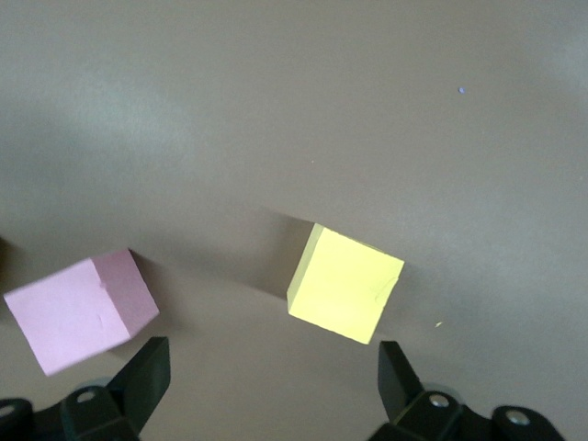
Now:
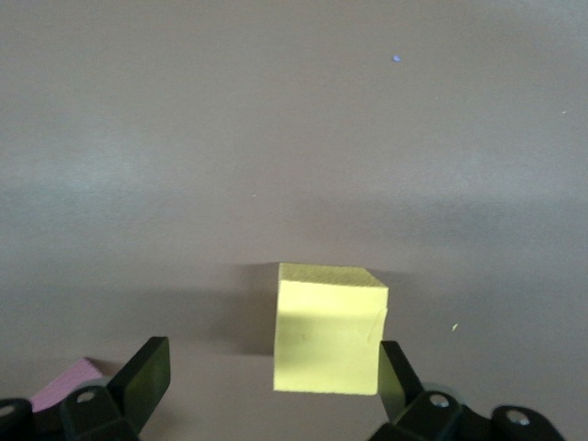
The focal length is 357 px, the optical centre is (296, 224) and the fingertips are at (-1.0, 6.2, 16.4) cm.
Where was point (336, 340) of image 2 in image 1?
[351, 289]
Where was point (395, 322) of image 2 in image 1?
[391, 304]
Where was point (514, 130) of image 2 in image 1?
[536, 178]
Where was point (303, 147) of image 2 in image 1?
[364, 136]
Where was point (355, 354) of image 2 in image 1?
[362, 306]
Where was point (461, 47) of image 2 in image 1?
[515, 98]
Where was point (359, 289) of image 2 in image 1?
[382, 255]
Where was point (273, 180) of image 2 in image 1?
[331, 154]
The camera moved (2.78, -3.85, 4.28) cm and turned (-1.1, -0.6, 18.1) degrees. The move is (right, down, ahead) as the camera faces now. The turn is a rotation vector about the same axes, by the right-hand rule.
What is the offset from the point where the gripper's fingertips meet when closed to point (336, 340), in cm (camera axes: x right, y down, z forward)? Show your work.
Match in image 1: (351, 289)
Lens distortion: small
Without the rotation = (351, 289) rotated by (1.1, 0.6, -18.1) degrees = (371, 261)
Shift in y = 261 - 340 = -79 px
Pixels from centre = 261 - 224 = 37 px
Depth = (focal length * move down - pixels from centre * move ahead) / shift = (357 * (-3.85) - 37 * 4.28) / (-79) = (-1374.45 - 158.36) / (-79) = -1532.81 / (-79) = 19.4 cm
Right of the camera = (x - centre x) * depth / focal length = (336 - 296) * 19.4 / 357 = 2.2 cm
Down from the camera = (y - centre y) * depth / focal length = (340 - 224) * 19.4 / 357 = 6.3 cm
Offset = (right, down, depth) - fingertips = (2.2, 6.3, 19.4) - (-1.0, 6.2, 16.4) = (3.2, 0.1, 3.0) cm
If I closed now, would that point be between the fingertips? no
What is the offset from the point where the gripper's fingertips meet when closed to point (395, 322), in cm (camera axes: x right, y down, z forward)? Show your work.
Match in image 1: (391, 304)
Lens distortion: small
Without the rotation = (391, 304) rotated by (1.1, 0.6, -18.1) degrees = (414, 263)
Shift in y = 263 - 322 = -59 px
Pixels from centre = 263 - 224 = 39 px
Depth = (focal length * move down - pixels from centre * move ahead) / shift = (357 * (-3.85) - 39 * 4.28) / (-59) = (-1374.45 - 166.92) / (-59) = -1541.37 / (-59) = 26.1 cm
Right of the camera = (x - centre x) * depth / focal length = (395 - 296) * 26.1 / 357 = 7.2 cm
Down from the camera = (y - centre y) * depth / focal length = (322 - 224) * 26.1 / 357 = 7.2 cm
Offset = (right, down, depth) - fingertips = (7.2, 7.2, 26.1) - (-1.0, 6.2, 16.4) = (8.2, 1.0, 9.7) cm
If I closed now, would that point be between the fingertips? no
